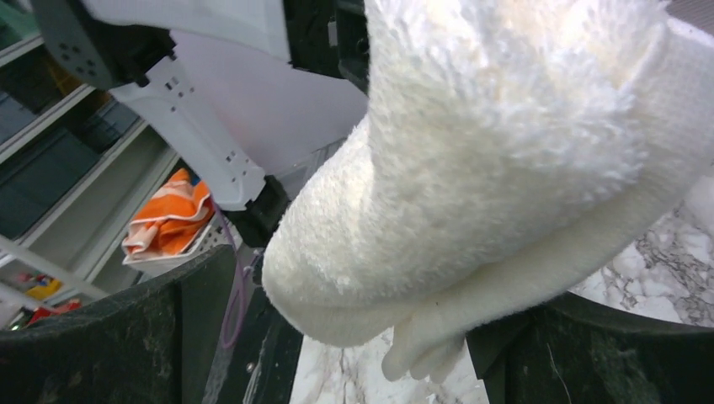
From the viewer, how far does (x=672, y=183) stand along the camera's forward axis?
5.5cm

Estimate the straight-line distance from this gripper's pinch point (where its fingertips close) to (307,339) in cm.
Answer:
35.5

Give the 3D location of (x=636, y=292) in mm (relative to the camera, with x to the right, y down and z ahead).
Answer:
(227, 72, 296)

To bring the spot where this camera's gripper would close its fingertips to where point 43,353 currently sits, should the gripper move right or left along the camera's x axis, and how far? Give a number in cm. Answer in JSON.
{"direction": "left", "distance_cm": 4.3}

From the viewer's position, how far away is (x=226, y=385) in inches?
19.09

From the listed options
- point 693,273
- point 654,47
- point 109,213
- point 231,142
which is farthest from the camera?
point 109,213

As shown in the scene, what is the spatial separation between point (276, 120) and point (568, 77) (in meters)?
0.765

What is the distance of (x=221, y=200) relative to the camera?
1.578 ft

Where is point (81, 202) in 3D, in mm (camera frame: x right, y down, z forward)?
(-1666, -13, 2159)

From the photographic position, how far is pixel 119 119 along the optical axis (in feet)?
7.619

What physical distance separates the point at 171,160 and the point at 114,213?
1.798ft

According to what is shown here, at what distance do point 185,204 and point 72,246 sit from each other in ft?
6.030

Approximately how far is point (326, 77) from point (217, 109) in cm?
24.9

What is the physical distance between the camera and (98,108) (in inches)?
87.32

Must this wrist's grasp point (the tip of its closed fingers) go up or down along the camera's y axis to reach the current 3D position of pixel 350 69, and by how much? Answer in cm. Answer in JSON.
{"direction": "up", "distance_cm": 6.9}

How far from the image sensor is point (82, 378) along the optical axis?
65 mm

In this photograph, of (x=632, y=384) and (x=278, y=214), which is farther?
(x=278, y=214)

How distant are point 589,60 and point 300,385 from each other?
45.1 cm

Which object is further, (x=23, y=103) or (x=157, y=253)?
(x=23, y=103)

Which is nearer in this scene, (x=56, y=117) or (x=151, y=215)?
(x=151, y=215)

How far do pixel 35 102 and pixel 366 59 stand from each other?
8.315 ft

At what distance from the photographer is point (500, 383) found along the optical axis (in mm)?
101

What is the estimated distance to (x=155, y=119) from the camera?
0.394 metres

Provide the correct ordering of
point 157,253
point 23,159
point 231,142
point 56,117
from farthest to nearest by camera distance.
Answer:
1. point 56,117
2. point 23,159
3. point 157,253
4. point 231,142

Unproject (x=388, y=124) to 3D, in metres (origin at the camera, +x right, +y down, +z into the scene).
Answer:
(0.005, -0.014, 0.063)

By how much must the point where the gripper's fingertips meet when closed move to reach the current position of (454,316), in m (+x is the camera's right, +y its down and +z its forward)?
(0.029, 0.008, -0.065)

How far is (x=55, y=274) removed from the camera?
174.6 centimetres
